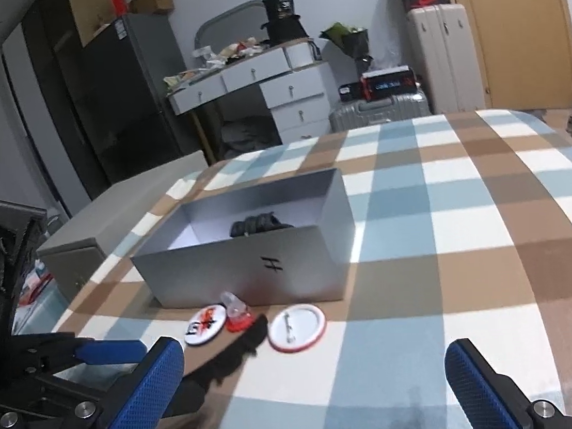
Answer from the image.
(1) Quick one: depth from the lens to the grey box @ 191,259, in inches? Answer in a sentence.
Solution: Measured from the camera, the grey box @ 191,259 is 9.1 inches away.
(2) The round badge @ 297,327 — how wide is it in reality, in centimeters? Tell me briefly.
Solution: The round badge @ 297,327 is roughly 4.1 centimeters across.
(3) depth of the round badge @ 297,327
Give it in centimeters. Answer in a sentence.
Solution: Looking through the camera, the round badge @ 297,327 is about 21.2 centimeters away.
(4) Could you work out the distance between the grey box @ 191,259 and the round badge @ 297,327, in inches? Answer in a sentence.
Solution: The real-world distance between the grey box @ 191,259 and the round badge @ 297,327 is approximately 3.8 inches.
